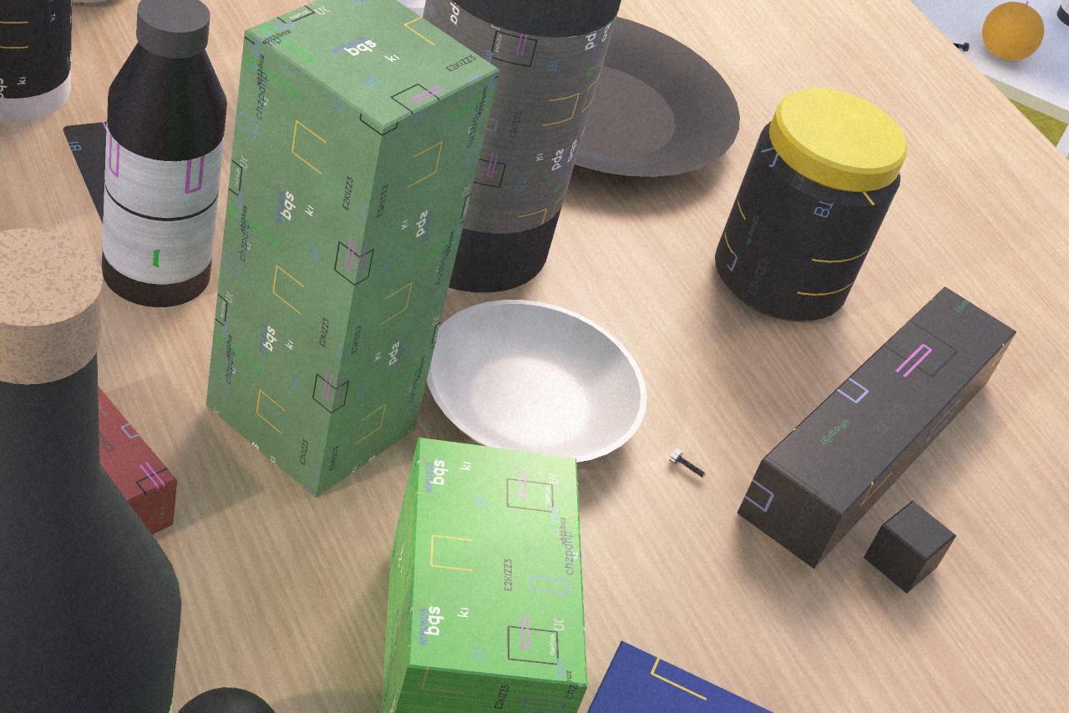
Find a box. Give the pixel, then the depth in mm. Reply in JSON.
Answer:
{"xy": [486, 584], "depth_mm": 592}

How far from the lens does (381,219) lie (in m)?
0.60

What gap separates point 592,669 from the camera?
0.67 metres

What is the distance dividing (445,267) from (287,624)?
159 mm

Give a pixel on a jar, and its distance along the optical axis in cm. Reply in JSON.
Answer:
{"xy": [811, 204], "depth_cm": 79.5}

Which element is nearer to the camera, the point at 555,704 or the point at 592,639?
the point at 555,704

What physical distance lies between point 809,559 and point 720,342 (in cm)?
14.3

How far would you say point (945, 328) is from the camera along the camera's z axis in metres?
0.81

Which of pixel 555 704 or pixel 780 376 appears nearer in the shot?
pixel 555 704

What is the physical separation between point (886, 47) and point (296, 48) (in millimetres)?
598

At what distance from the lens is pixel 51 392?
0.34 m

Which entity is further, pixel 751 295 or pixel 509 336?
pixel 751 295

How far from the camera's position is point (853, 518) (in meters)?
0.74

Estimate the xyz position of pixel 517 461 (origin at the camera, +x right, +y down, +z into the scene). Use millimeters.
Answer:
(-7, 42, 639)

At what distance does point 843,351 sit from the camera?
845 mm

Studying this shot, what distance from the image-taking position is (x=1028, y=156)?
3.347 feet

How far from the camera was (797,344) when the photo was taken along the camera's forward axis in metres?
0.84

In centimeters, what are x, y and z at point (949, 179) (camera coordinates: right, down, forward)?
(25.2, -10.8, 98.2)

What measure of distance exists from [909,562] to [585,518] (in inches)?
5.77
